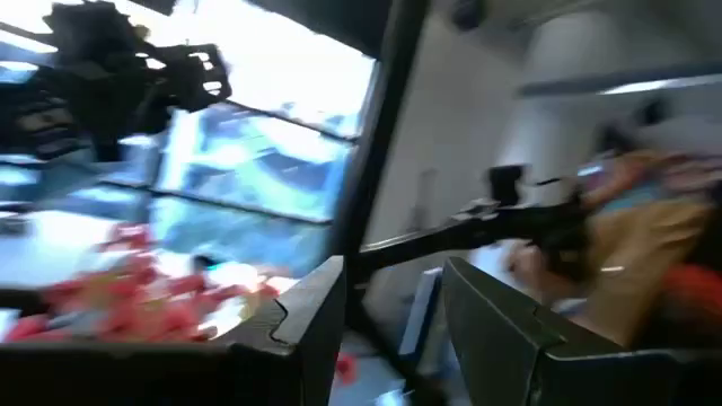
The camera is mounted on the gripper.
**Question:** how far r the fingers from the pink flowers at column 125, row 294
A rough figure will do.
**Answer:** 282mm

